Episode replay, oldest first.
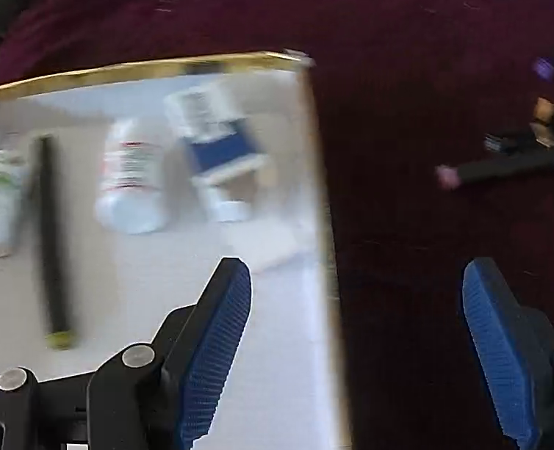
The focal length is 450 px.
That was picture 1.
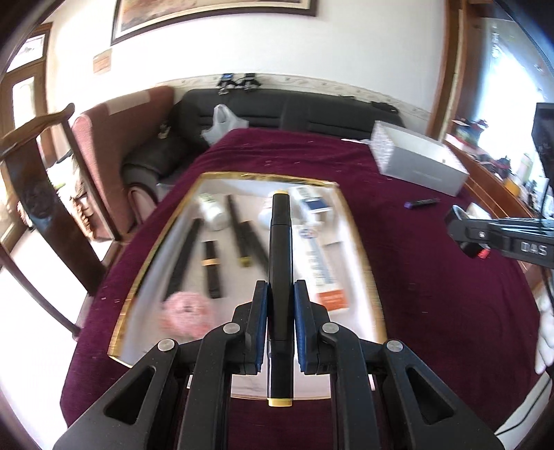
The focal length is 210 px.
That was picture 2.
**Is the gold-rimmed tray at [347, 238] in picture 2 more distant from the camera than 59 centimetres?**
nope

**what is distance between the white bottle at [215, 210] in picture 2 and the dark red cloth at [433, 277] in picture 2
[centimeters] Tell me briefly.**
That's roughly 34.0 centimetres.

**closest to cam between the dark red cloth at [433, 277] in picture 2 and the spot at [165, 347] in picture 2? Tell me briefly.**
It's the spot at [165, 347] in picture 2.

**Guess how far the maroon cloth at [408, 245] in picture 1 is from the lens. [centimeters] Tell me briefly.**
22.8 centimetres or so.

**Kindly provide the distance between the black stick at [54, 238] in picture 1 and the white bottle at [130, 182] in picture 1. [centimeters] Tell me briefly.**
Somewhere around 5.9 centimetres.

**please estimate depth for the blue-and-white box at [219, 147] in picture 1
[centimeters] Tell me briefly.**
It's about 22.5 centimetres away.

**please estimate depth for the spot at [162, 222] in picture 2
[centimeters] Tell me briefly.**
Its depth is about 28.8 centimetres.

